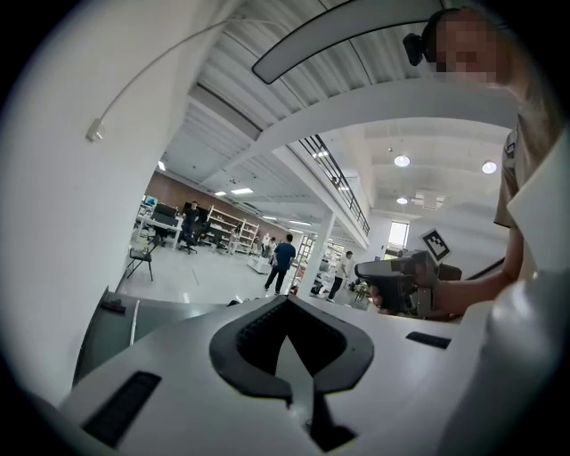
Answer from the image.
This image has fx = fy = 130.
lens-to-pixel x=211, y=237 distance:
5.95 metres
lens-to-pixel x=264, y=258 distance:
5.42 metres
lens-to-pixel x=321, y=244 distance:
3.41 metres
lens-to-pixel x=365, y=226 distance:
6.78 metres
